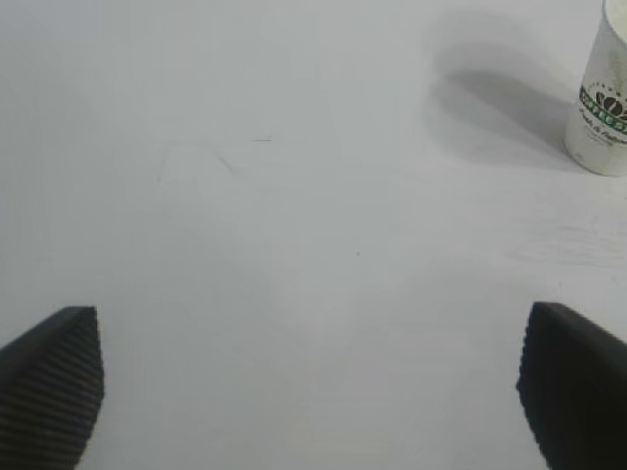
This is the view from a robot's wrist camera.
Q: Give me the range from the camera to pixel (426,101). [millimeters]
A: Roughly 492 mm from the viewpoint.
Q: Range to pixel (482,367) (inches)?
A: Its depth is about 14.9 in.
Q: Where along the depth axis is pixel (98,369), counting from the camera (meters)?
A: Pixel (98,369) sits about 0.128 m away.
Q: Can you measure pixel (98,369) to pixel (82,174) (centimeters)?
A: 36.4 cm or so.
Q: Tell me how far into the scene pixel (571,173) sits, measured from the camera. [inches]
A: I'd say 17.7 in.
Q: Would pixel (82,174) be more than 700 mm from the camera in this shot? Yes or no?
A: no
